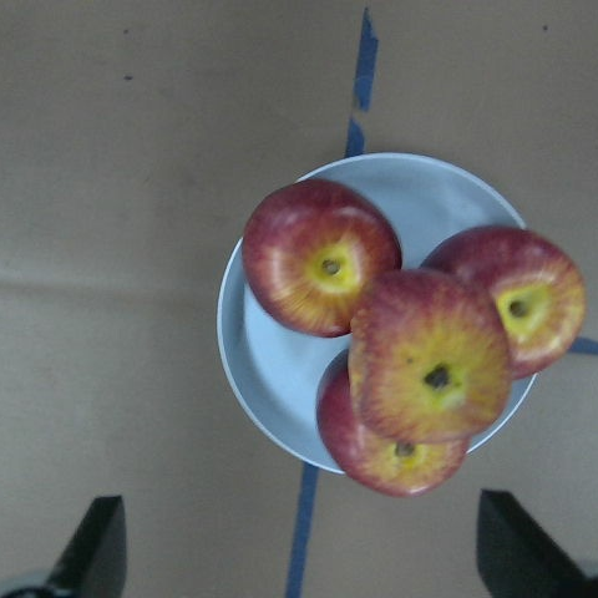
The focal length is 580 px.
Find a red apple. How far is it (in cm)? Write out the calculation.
Location: (315, 242)
Endpoints: (268, 312), (360, 196)
Size in pixels = sqrt((360 - 268)^2 + (312 - 196)^2) = 148 px
True size: about 6.9 cm
Distance from the camera = focal length * true size / size in pixels = 580 * 6.9 / 148 = 27.0 cm
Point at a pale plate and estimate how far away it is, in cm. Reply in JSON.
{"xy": [431, 199], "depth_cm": 32.4}
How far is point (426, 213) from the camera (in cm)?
32.7
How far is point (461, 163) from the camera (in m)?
0.325
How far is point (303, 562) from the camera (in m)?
0.367
